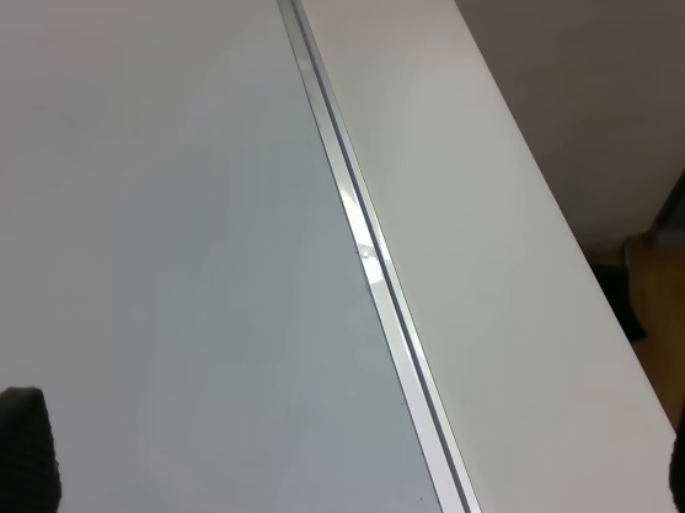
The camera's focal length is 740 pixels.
[request] Taking 90 cm as the threshold, is point (x=518, y=343) beyond it from the camera? Write 1 for yes and 0 for no.
[reply] 0
[request] Of point (x=450, y=402) and the white tabletop located at (x=496, y=218), which sits deeper in the scene?
[reply] As for point (x=450, y=402) and the white tabletop located at (x=496, y=218), the farther away is the white tabletop located at (x=496, y=218).
[request] depth from camera for point (x=542, y=267)
[centimetres]
[reply] Seen from the camera, point (x=542, y=267) lies at a depth of 43.9 cm.
[request] How far off is point (x=4, y=353) from whoever took this picture? [centimetres]
[reply] From the lens, point (x=4, y=353) is about 39.1 cm away.
[request] Of point (x=301, y=3) and point (x=244, y=160), is the latter farther from the camera? Write 1 for yes and 0 for no.
[reply] 0
[request] Depth estimate for point (x=55, y=233), please. [centimetres]
[reply] Seen from the camera, point (x=55, y=233) lies at a depth of 44.4 cm.
